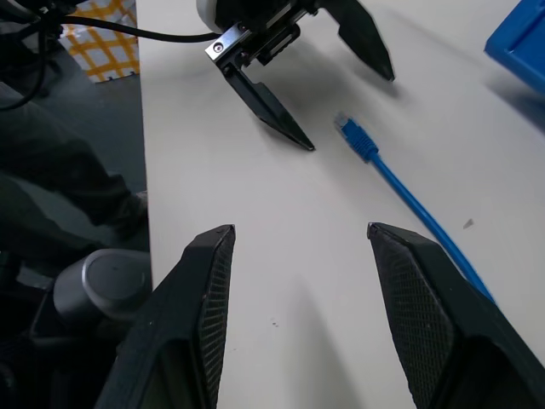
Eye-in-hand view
depth of the spot at 280,367: 6.0in
3D dist the spot at 428,332 to the spot at 108,295: 14.2in
farther object (the spot at 428,332 | the spot at 404,195): the spot at 404,195
camera-to-spot at 108,295 distance: 14.0in
